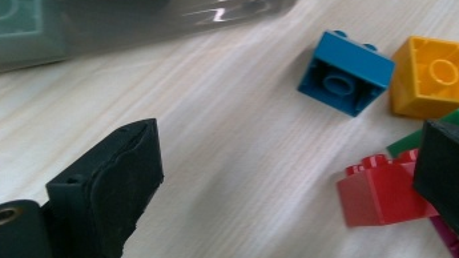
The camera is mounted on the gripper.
how wide the teal toy brick at (347,77) is?
Answer: around 3.1 cm
i need the depth for the teal toy brick at (347,77)
Answer: around 12.1 cm
